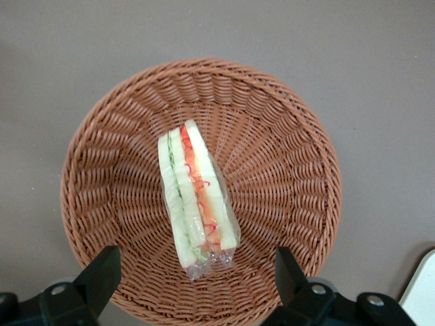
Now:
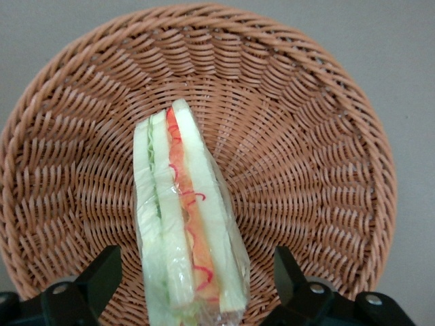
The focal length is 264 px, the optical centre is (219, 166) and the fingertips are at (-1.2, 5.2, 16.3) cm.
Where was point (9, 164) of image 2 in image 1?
[74, 166]
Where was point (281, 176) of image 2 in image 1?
[263, 173]
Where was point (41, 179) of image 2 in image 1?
[91, 178]
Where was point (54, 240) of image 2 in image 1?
[98, 222]
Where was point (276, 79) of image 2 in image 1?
[256, 105]
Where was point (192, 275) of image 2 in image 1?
[203, 229]
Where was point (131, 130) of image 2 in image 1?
[154, 142]
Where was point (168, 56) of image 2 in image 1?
[181, 90]
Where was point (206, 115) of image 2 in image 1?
[208, 130]
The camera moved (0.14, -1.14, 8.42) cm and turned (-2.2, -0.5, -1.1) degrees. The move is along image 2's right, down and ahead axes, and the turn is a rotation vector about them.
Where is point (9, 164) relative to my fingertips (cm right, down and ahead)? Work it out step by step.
Match in image 1: (74, 166)
Lens distortion: small
Corrected for the turn = (74, 166) rotated by (2.2, 0.5, 1.1) degrees = (77, 153)
Shift in x = 77 - 9 = 68 px
Pixels from centre = 77 - 219 = -142 px
Depth = (focal length * move right - pixels from centre * move ahead) / shift = (264 * 0.14 - (-142) * 8.42) / 68 = (36.96 - (-1195.64)) / 68 = 1232.6 / 68 = 18.1 cm
Right of the camera = (x - centre x) * depth / focal length = (9 - 219) * 18.1 / 264 = -14.4 cm
Down from the camera = (y - centre y) * depth / focal length = (164 - 166) * 18.1 / 264 = -0.1 cm
Offset = (right, down, depth) - fingertips = (-14.4, -0.1, 18.1) - (-1.2, 5.2, 16.3) = (-13.2, -5.3, 1.8) cm
Would the fingertips close on that exact spot? no
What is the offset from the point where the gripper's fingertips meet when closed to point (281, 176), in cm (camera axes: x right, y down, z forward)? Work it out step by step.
Match in image 1: (263, 173)
Lens distortion: small
Corrected for the turn = (263, 173) rotated by (2.2, 0.5, 1.1) degrees = (265, 164)
Shift in x = 265 - 281 = -16 px
Pixels from centre = 265 - 219 = 46 px
Depth = (focal length * move right - pixels from centre * move ahead) / shift = (264 * 0.14 - 46 * 8.42) / (-16) = (36.96 - 387.32) / (-16) = -350.36 / (-16) = 21.9 cm
Right of the camera = (x - centre x) * depth / focal length = (281 - 219) * 21.9 / 264 = 5.1 cm
Down from the camera = (y - centre y) * depth / focal length = (176 - 166) * 21.9 / 264 = 0.8 cm
Offset = (right, down, depth) - fingertips = (5.1, 0.8, 21.9) - (-1.2, 5.2, 16.3) = (6.3, -4.4, 5.6) cm
Would the fingertips close on that exact spot? no
